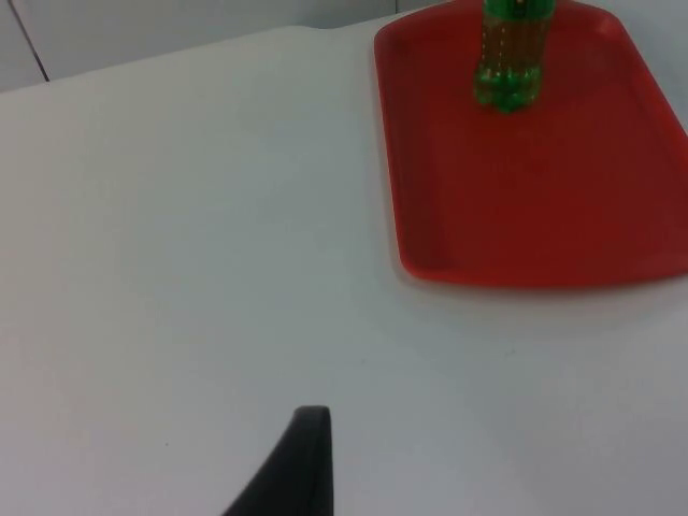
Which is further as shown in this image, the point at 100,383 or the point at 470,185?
the point at 470,185

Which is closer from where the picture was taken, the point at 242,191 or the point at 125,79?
the point at 242,191

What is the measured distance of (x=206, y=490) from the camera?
1.324ft

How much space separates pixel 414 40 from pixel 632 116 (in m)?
0.233

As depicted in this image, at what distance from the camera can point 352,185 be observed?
1.866ft

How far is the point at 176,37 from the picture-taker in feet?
2.329

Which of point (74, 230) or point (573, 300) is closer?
point (573, 300)

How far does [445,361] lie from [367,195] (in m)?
0.174

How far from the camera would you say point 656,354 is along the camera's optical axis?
0.446 meters

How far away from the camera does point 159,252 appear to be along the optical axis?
531 mm

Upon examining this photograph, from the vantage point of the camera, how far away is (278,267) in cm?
51.4

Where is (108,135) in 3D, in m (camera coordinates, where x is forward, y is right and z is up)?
(0.633, -0.229, 0.128)

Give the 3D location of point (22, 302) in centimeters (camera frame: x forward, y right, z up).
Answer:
(50.5, -24.8, -2.5)

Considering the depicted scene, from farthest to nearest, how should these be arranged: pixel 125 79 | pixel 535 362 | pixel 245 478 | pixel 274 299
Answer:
pixel 125 79 → pixel 274 299 → pixel 535 362 → pixel 245 478

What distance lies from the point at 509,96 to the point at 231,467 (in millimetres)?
402

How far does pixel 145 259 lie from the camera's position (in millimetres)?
527

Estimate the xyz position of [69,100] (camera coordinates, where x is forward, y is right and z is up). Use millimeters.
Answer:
(673, -282, 171)

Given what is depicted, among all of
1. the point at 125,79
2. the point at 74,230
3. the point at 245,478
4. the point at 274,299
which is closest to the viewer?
the point at 245,478

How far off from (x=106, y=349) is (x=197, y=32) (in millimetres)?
394

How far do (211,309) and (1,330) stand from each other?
0.504 feet

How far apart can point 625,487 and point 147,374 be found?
0.314 meters

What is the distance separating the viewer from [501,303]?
48.0cm

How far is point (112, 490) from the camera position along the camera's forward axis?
407 mm
